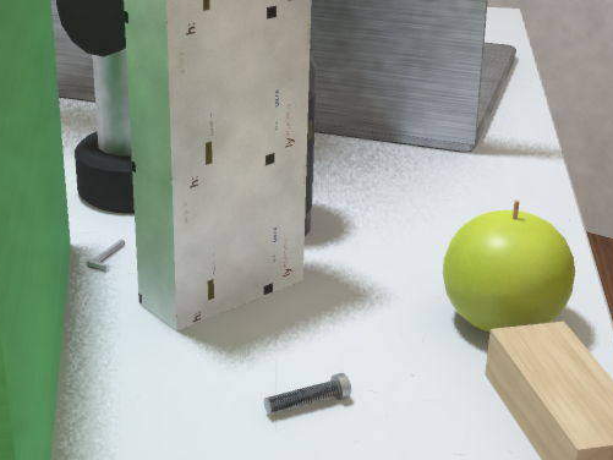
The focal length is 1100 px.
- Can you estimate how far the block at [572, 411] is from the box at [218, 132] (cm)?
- 21.4 centimeters
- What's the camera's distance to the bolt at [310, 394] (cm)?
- 51.7 centimeters
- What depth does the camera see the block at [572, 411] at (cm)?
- 48.0 centimeters
